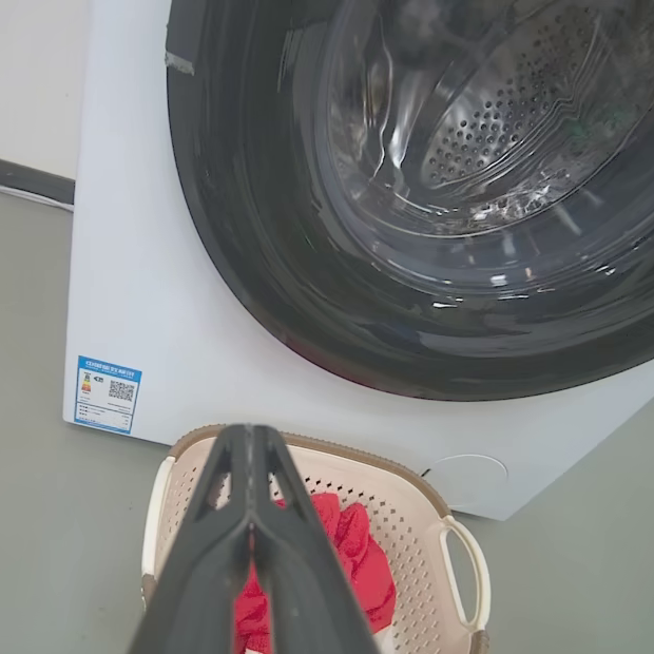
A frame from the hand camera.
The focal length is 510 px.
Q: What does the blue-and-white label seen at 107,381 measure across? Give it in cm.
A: 6.4
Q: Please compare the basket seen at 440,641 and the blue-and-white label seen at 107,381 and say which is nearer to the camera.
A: basket
